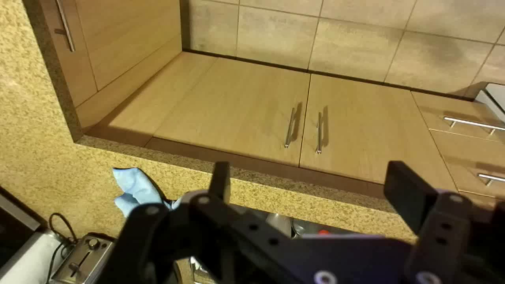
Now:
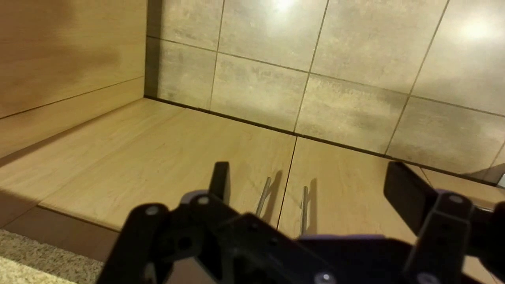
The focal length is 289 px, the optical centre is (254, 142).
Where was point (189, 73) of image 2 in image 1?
[216, 25]
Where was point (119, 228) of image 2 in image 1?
[206, 146]
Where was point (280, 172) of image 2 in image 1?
[300, 103]
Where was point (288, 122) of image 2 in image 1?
[303, 61]
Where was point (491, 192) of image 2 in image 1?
[467, 108]
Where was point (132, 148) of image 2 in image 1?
[192, 95]
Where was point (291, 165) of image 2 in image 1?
[308, 98]
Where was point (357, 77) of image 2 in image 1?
[360, 17]
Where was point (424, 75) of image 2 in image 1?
[417, 12]
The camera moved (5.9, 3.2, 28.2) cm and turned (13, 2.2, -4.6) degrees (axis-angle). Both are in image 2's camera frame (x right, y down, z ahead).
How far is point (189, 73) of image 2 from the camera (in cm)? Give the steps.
In image 1: (216, 25)
Lens distortion: small
Corrected for the turn = (216, 25) rotated by (-13, -2.2, 4.6) degrees = (214, 93)
Shift in x = 214 - 189 = 25 px
Pixels from centre = 214 - 254 = -40 px
Depth = (focal length * move right - pixels from centre * move ahead) / shift = (289 * 5.9 - (-40) * 28.2) / 25 = (1705.1 - (-1128)) / 25 = 2833.1 / 25 = 113.3 cm
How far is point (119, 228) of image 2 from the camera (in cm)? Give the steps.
In image 1: (206, 146)
Lens distortion: small
Corrected for the turn = (206, 146) rotated by (-13, -2.2, 4.6) degrees = (190, 209)
Shift in x = 190 - 119 = 71 px
Pixels from centre = 190 - 254 = -64 px
Depth = (focal length * move right - pixels from centre * move ahead) / shift = (289 * 5.9 - (-64) * 28.2) / 71 = (1705.1 - (-1804.8)) / 71 = 3509.9 / 71 = 49.4 cm
